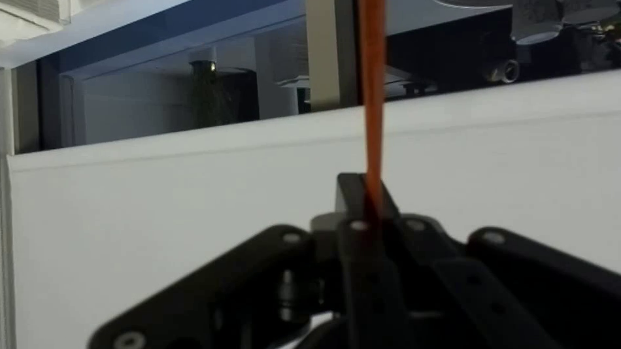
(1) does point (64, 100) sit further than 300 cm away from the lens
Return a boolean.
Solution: false
